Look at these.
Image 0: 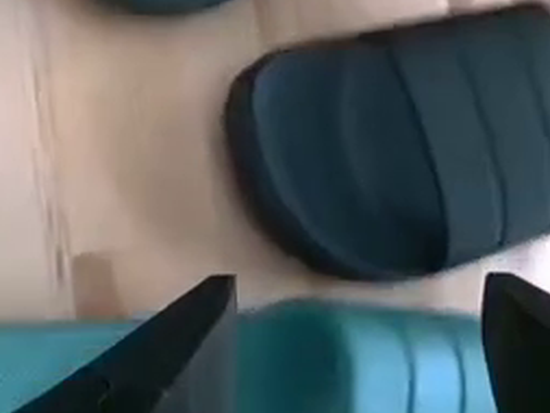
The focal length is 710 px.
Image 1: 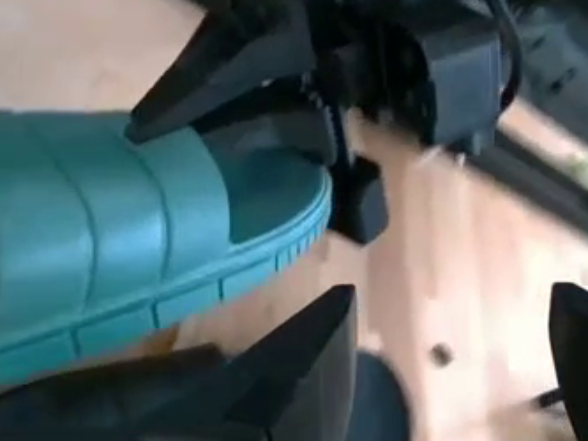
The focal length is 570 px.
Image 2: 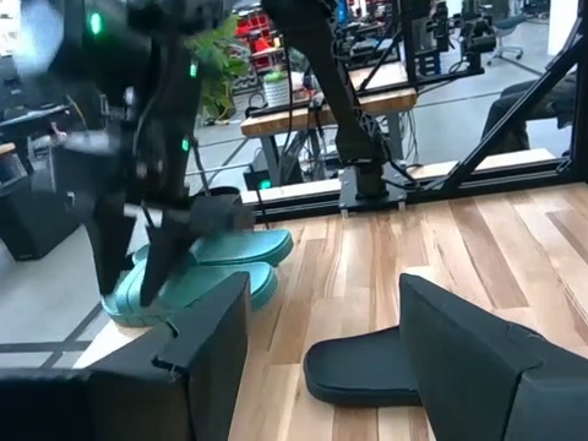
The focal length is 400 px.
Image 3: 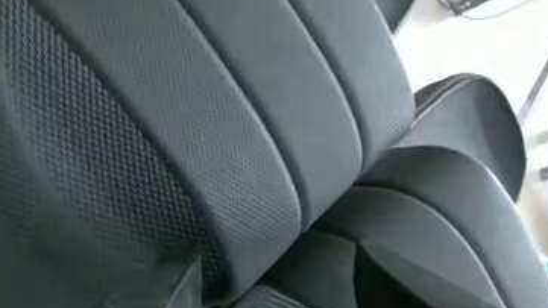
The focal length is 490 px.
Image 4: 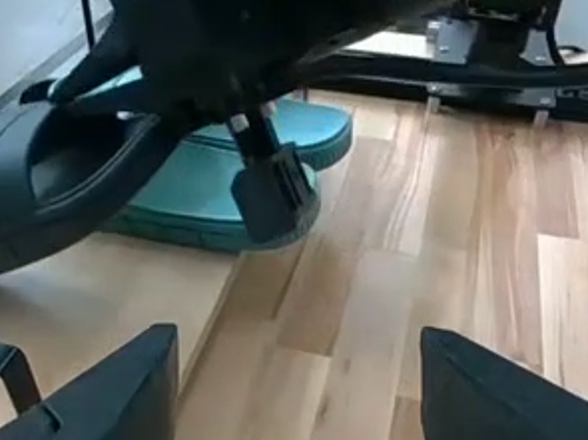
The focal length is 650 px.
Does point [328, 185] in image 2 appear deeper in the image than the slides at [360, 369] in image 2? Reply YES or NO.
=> YES
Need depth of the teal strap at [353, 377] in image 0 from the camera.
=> 18.5 cm
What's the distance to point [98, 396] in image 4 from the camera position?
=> 7.6 cm
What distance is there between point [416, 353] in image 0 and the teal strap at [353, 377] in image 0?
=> 2.3 cm
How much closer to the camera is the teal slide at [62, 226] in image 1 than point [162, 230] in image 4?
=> 28.2 cm
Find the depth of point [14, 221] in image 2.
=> 335.2 cm
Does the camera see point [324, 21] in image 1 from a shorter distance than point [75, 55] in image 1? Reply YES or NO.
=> YES
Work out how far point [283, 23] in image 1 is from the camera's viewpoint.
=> 21.1 cm
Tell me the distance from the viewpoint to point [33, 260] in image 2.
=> 353.5 cm
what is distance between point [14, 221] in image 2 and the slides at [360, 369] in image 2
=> 383.2 cm
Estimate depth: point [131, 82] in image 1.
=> 38.9 cm
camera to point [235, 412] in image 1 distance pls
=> 6.3 cm
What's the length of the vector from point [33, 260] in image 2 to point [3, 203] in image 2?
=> 56.2 cm
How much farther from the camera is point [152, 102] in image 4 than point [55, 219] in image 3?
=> 22.4 cm
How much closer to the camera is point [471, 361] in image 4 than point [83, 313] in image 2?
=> 247.7 cm
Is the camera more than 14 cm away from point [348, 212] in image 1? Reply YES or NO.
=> YES
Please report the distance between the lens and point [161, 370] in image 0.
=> 7.4 cm
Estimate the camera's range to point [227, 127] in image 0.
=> 24.1 cm
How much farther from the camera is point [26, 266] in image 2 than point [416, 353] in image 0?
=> 325.9 cm
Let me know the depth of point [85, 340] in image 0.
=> 19.0 cm
